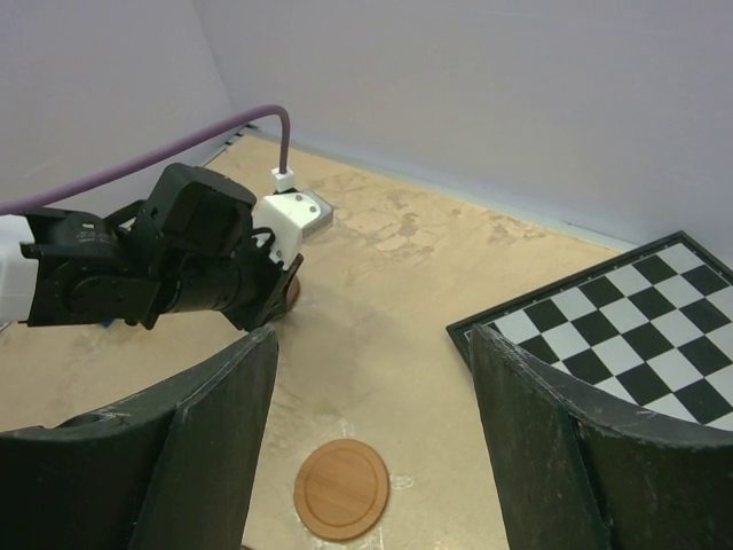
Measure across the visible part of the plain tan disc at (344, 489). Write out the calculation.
Real span ≈ 8.9 cm
Opposite edges: (294, 489), (388, 489)
Span in the image = 388 - 294 = 94 px
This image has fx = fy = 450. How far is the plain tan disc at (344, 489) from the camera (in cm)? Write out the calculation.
Depth = focal length · real span / span in the image = 450 · 8.9 / 94 = 42.6 cm
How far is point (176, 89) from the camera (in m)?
0.76
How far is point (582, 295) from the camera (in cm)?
49.8
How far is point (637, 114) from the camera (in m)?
0.47
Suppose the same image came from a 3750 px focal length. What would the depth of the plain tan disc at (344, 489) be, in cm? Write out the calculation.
Depth = focal length · real span / span in the image = 3750 · 8.9 / 94 = 355.1 cm
